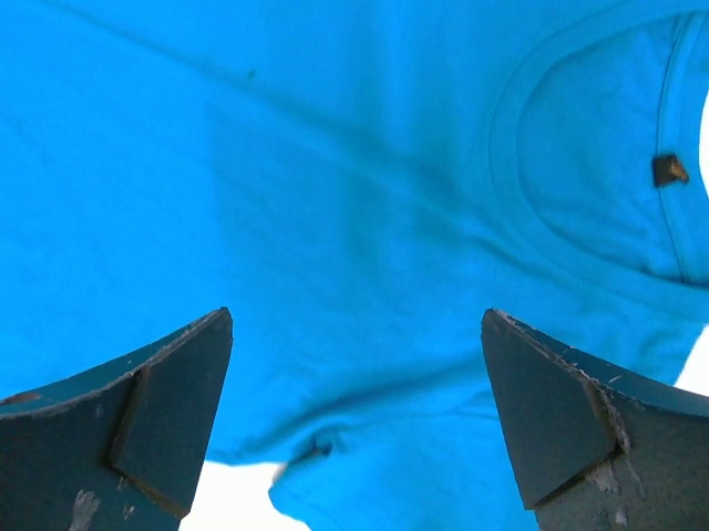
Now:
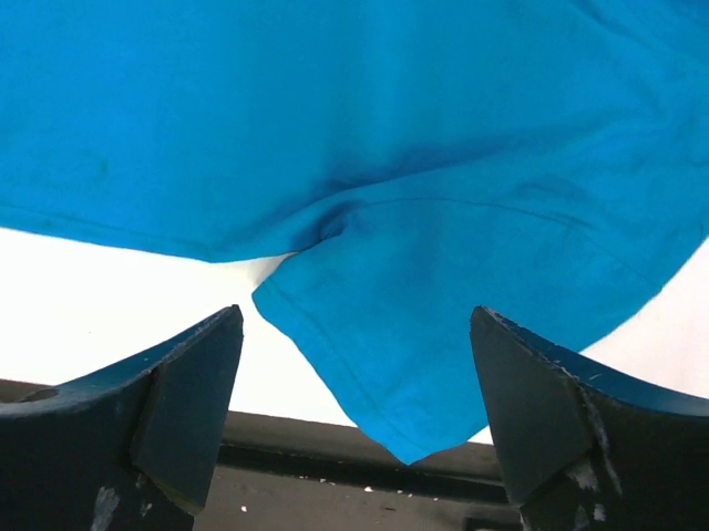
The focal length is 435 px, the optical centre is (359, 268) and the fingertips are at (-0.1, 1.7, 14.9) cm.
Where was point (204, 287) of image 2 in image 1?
[228, 485]
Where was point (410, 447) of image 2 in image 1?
out of view
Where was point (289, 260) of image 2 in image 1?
[292, 466]
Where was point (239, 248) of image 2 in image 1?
[252, 455]
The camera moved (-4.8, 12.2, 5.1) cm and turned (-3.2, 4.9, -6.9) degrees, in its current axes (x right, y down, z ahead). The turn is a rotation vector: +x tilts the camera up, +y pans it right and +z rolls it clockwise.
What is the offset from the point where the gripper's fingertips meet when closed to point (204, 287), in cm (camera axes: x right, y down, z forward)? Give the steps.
Same point in image 1: (228, 485)
Lens distortion: small
Corrected for the turn = (228, 485) rotated by (3.2, -4.9, 6.9) degrees = (166, 442)
Disparity in y = 442 - 287 = 155 px
Pixels from centre = 442 - 268 = 174 px
Depth = (focal length * move down - pixels from centre * move ahead) / disparity = (435 * 12.2 - 174 * 5.1) / 155 = (5307 - 887.4) / 155 = 4419.6 / 155 = 28.5 cm
Right of the camera = (x - centre x) * depth / focal length = (204 - 359) * 28.5 / 435 = -10.2 cm
Down from the camera = (y - centre y) * depth / focal length = (287 - 268) * 28.5 / 435 = 1.2 cm
From the fingertips = (right, down, depth) - fingertips = (-10.2, 1.2, 28.5) - (-0.1, 1.7, 14.9) = (-10.1, -0.5, 13.6) cm
Between the fingers? no
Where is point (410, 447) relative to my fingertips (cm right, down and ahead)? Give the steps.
Same point in image 1: out of view, so can't triangulate
Depth by eye ≈ 27.9 cm
Right of the camera = (x - centre x) * depth / focal length = (410 - 359) * 27.9 / 435 = 3.3 cm
Down from the camera = (y - centre y) * depth / focal length = (447 - 268) * 27.9 / 435 = 11.5 cm
From the fingertips = (right, down, depth) - fingertips = (3.3, 11.5, 27.9) - (-0.1, 1.7, 14.9) = (3.4, 9.8, 13.0) cm
Between the fingers? no
